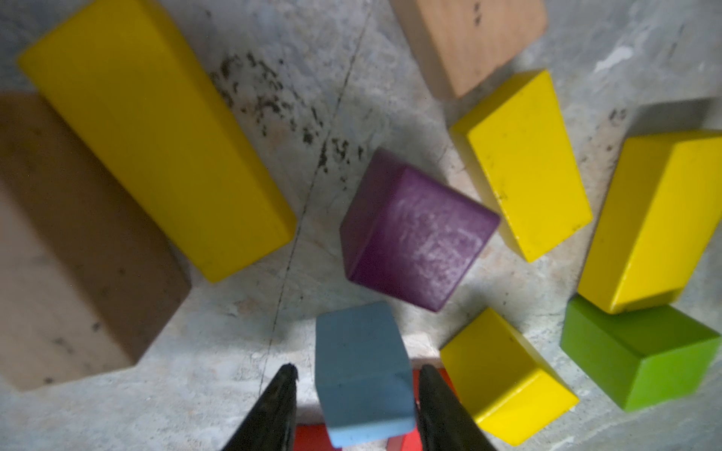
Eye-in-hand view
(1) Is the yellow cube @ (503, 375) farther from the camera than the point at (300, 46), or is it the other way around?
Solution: the yellow cube @ (503, 375)
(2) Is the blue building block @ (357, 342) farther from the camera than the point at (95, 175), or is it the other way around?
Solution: the blue building block @ (357, 342)
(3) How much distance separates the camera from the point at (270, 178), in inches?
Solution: roughly 3.0 inches
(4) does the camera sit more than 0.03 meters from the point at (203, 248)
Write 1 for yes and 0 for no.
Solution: 1
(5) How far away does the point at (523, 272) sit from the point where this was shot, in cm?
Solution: roughly 10.6 centimeters
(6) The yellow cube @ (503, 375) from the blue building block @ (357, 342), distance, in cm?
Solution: roughly 5.4 centimeters
